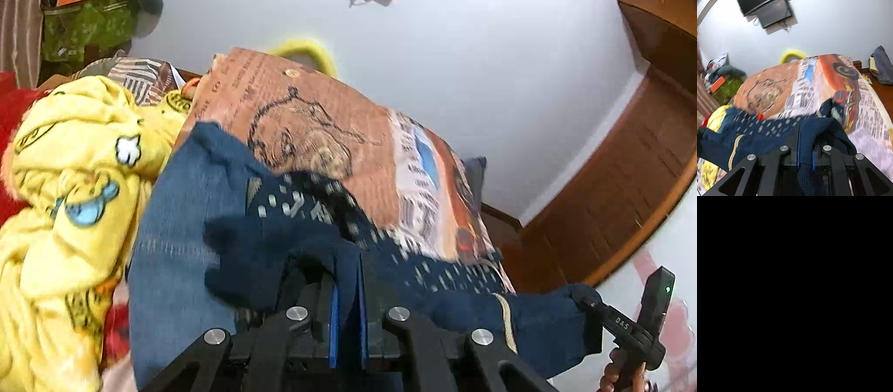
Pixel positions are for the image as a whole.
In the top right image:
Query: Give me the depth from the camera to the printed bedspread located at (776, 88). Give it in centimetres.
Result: 58.5
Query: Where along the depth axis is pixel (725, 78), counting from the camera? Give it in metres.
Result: 1.311
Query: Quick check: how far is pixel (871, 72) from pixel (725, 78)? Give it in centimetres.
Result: 201.8
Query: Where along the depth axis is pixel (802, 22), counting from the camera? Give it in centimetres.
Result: 98.3
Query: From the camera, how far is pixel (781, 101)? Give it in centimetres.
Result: 47.0
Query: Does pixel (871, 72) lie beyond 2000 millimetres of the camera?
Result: No.
